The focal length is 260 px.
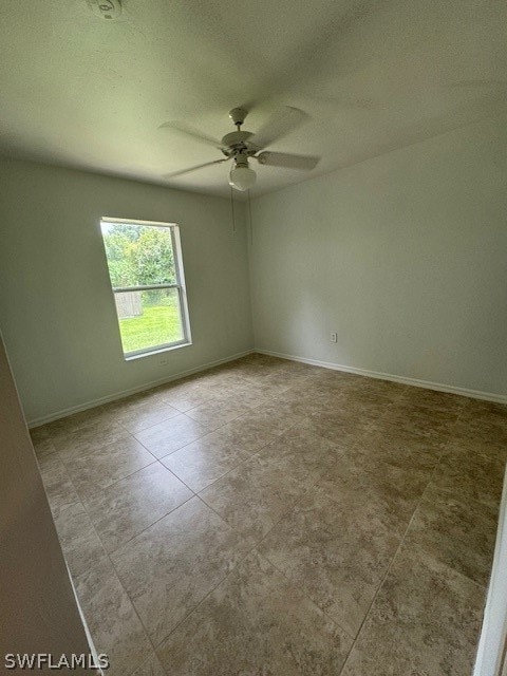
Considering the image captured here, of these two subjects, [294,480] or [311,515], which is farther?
[294,480]

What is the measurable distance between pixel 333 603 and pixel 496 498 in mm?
1153

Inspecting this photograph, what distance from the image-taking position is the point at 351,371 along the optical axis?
3436 millimetres

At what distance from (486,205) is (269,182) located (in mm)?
2281

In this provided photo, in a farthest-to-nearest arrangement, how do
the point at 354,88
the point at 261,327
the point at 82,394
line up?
the point at 261,327 > the point at 82,394 > the point at 354,88

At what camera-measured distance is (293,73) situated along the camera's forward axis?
1506 mm

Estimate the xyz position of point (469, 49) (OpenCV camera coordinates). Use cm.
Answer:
(118, -158, 141)

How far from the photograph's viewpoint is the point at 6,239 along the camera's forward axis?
231 cm

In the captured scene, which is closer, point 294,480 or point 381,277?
point 294,480

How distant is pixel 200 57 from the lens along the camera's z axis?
1.37 meters

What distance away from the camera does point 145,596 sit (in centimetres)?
112

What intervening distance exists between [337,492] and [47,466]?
2.17 metres

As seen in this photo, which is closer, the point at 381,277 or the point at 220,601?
the point at 220,601

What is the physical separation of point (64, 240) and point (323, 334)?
10.5ft

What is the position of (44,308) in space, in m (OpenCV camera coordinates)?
(-2.07, -0.29, 2.56)

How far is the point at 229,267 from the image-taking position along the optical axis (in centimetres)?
409

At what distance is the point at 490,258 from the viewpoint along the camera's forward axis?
2307 millimetres

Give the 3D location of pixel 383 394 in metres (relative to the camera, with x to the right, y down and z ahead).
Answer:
(1.41, 0.61, 2.79)

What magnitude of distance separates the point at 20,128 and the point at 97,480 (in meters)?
2.58

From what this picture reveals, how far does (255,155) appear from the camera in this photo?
1.97m

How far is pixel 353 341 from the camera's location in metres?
3.34

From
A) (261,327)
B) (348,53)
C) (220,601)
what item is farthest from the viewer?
(261,327)

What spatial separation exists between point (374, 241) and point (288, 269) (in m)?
1.22
